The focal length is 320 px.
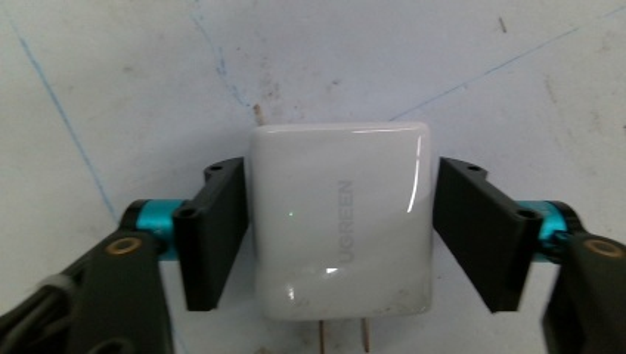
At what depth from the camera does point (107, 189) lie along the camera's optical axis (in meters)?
0.102

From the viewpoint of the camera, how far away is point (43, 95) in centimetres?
10.1

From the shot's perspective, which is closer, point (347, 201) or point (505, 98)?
point (347, 201)

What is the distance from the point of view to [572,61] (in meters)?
0.107

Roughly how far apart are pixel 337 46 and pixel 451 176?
0.179 feet

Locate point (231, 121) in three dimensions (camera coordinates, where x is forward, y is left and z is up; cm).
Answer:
(10.3, 2.6, 1.8)

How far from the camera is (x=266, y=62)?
103 mm

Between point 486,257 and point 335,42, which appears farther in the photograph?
point 335,42

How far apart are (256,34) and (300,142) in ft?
0.155

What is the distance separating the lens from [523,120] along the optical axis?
10.7 centimetres

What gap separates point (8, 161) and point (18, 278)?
0.122 feet

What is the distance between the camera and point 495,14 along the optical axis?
0.106 m

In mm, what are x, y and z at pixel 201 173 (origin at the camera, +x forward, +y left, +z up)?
(103, 36, 1)

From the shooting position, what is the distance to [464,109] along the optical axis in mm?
106

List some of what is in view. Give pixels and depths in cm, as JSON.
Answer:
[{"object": "white charger", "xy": [340, 221], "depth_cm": 8.0}]

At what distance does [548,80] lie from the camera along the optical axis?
10.7 cm
